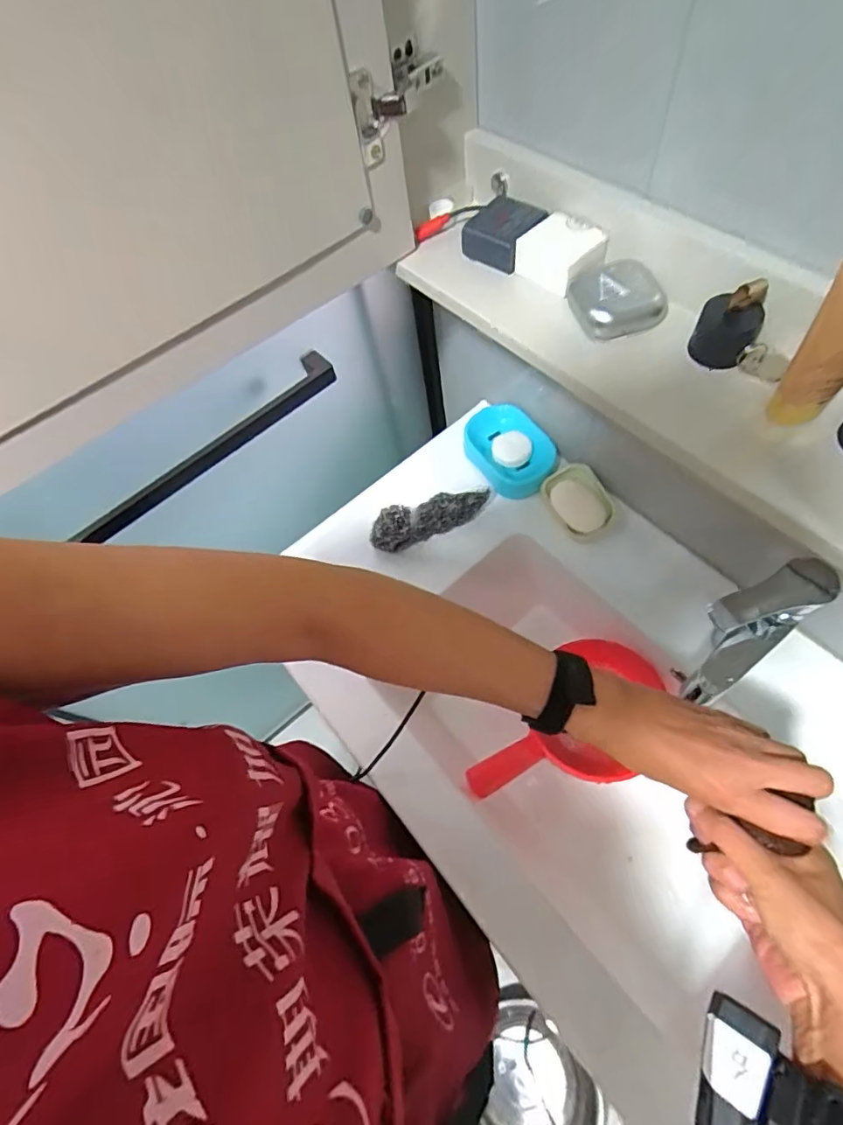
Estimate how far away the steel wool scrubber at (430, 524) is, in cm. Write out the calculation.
Opposite edges: (370, 532), (489, 501)
Real size: about 17.3 cm
Size in the image = sqrt((489 - 370)^2 + (532 - 501)^2) = 123 px
Focal length: about 530 px
Distance from the camera = focal length * real size / size in the image = 530 * 17.3 / 123 = 74.5 cm
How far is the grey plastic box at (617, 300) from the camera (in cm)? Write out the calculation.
Opposite edges: (571, 311), (662, 287)
Real size: about 8.2 cm
Size in the image = sqrt((662 - 571)^2 + (311 - 287)^2) = 94 px
Distance from the camera = focal length * real size / size in the image = 530 * 8.2 / 94 = 46.2 cm
